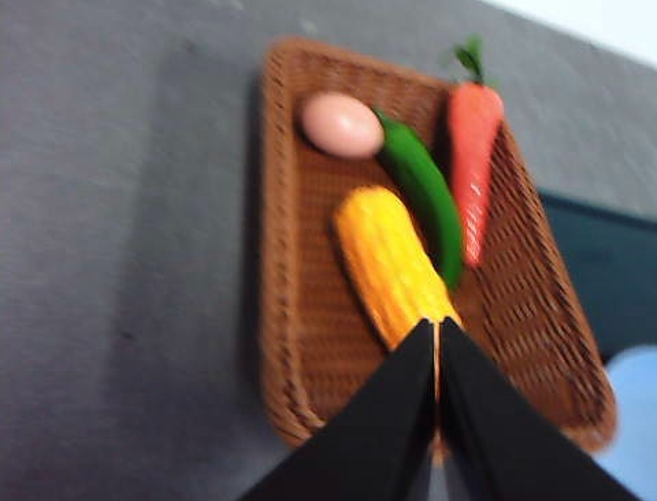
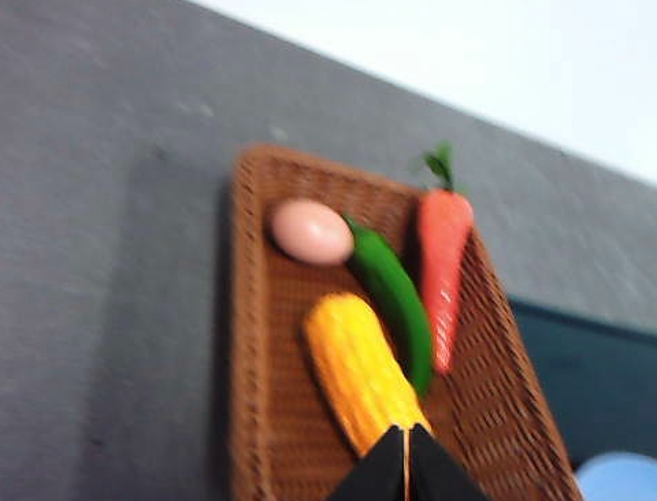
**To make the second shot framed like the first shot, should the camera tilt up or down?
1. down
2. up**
1.

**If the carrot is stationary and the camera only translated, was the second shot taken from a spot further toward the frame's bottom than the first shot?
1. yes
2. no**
2.

